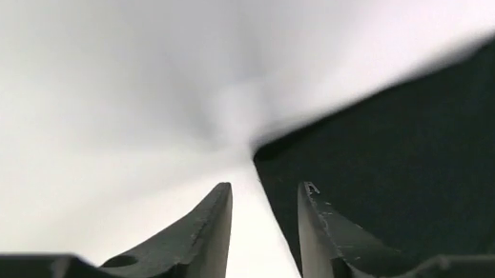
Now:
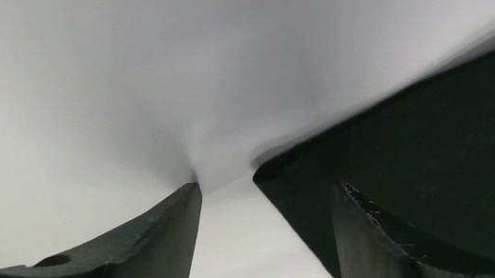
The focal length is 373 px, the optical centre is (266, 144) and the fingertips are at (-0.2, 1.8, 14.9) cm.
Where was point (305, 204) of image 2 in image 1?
[290, 191]
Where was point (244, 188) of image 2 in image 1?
[244, 169]
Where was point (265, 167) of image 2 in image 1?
[262, 150]
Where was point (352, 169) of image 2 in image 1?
[324, 166]
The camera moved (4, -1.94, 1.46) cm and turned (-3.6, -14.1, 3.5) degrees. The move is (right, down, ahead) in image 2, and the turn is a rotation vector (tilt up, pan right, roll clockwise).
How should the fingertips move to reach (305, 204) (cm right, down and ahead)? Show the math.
In image 1: (290, 191)
Lens distortion: small
Corrected for the turn = (290, 191) rotated by (3.6, 14.1, -3.5) degrees = (387, 164)
Shift in x = 387 - 305 = 82 px
Pixels from centre = 387 - 266 = 121 px
Depth = (focal length * move right - pixels from centre * move ahead) / shift = (373 * 4 - 121 * 1.46) / 82 = (1492 - 176.66) / 82 = 1315.34 / 82 = 16.0 cm
Right of the camera = (x - centre x) * depth / focal length = (305 - 266) * 16.0 / 373 = 1.7 cm
Down from the camera = (y - centre y) * depth / focal length = (204 - 144) * 16.0 / 373 = 2.6 cm
Offset = (right, down, depth) - fingertips = (1.7, 2.6, 16.0) - (-0.2, 1.8, 14.9) = (1.9, 0.8, 1.1) cm
If I closed now, would that point be between the fingertips? maybe
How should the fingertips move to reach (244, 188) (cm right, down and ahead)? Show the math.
In image 1: (244, 169)
Lens distortion: small
Corrected for the turn = (244, 169) rotated by (3.6, 14.1, -3.5) degrees = (337, 144)
Shift in x = 337 - 244 = 93 px
Pixels from centre = 337 - 266 = 71 px
Depth = (focal length * move right - pixels from centre * move ahead) / shift = (373 * 4 - 71 * 1.46) / 93 = (1492 - 103.66) / 93 = 1388.34 / 93 = 14.9 cm
Right of the camera = (x - centre x) * depth / focal length = (244 - 266) * 14.9 / 373 = -0.9 cm
Down from the camera = (y - centre y) * depth / focal length = (188 - 144) * 14.9 / 373 = 1.8 cm
Offset = (right, down, depth) - fingertips = (-0.9, 1.8, 14.9) - (-0.2, 1.8, 14.9) = (-0.7, 0.0, 0.0) cm
If I closed now, would that point be between the fingertips? yes
